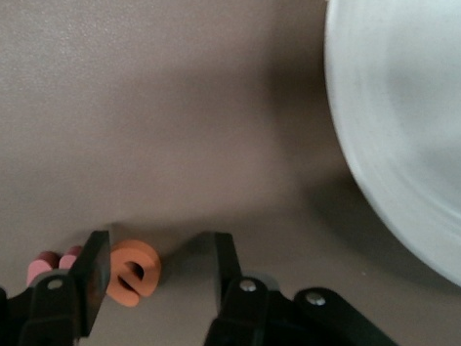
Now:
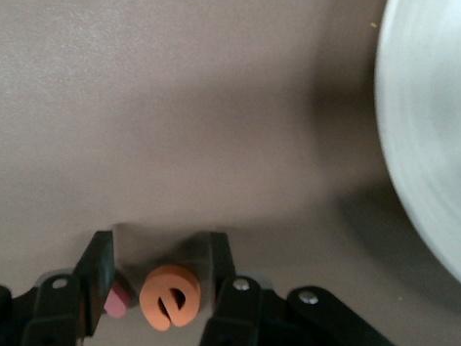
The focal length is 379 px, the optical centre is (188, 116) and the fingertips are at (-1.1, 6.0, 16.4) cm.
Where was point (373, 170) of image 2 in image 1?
[332, 156]
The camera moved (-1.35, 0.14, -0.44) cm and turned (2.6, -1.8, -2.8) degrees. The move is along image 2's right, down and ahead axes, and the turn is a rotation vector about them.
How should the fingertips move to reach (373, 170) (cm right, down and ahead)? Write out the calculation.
In image 1: (332, 156)
Lens distortion: small
With the camera's turn undone = (332, 156) rotated by (-2.6, 1.8, 2.8) degrees = (344, 182)
Disparity in x = 344 - 373 = -29 px
Pixels from centre = 344 - 188 = 156 px
Depth = (focal length * move right - pixels from centre * move ahead) / disparity = (379 * (-1.35) - 156 * (-0.44)) / (-29) = (-511.65 - (-68.64)) / (-29) = -443.01 / (-29) = 15.3 cm
Right of the camera = (x - centre x) * depth / focal length = (373 - 188) * 15.3 / 379 = 7.5 cm
Down from the camera = (y - centre y) * depth / focal length = (170 - 116) * 15.3 / 379 = 2.2 cm
Offset = (right, down, depth) - fingertips = (7.5, 2.2, 15.3) - (-1.1, 6.0, 16.4) = (8.6, -3.8, -1.1) cm
Between the fingers? no
